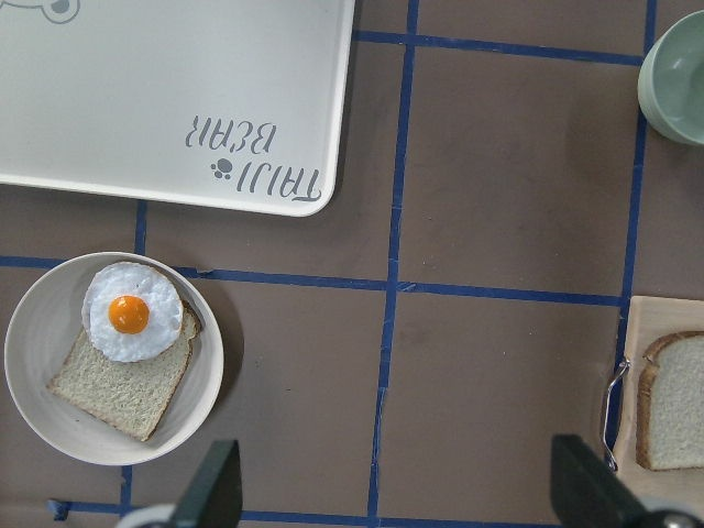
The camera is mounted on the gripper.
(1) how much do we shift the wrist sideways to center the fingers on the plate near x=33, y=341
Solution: Maybe 31.2 centimeters to the left.
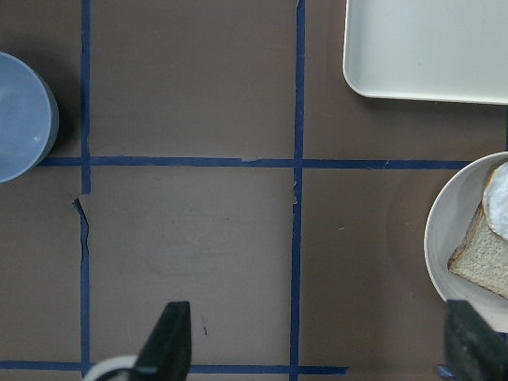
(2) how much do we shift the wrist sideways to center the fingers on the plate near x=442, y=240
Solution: Maybe 16.6 centimeters to the right.
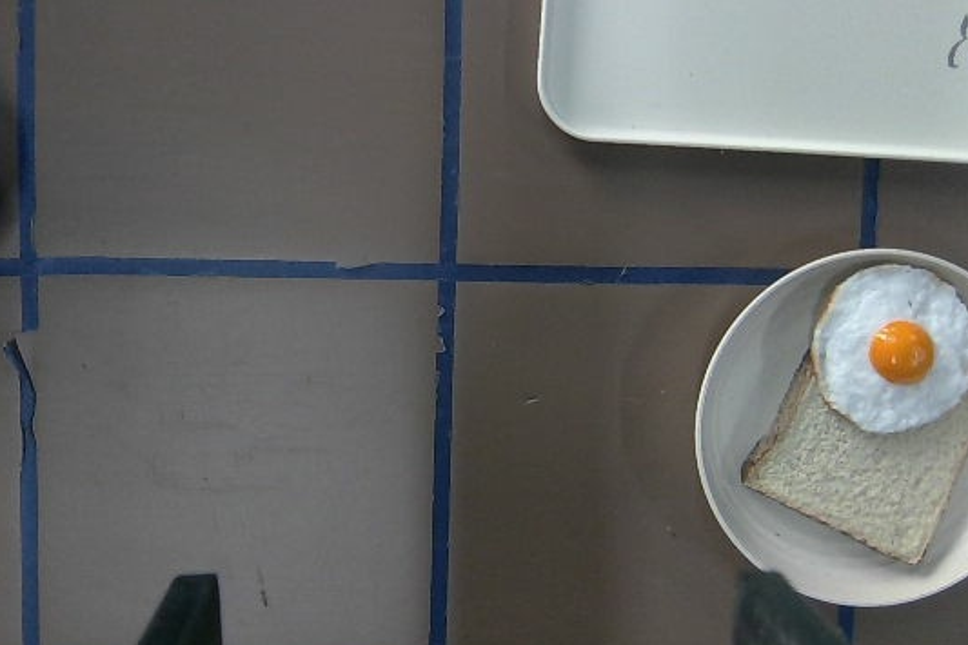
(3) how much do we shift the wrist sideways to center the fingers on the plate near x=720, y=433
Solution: Maybe 16.3 centimeters to the right.
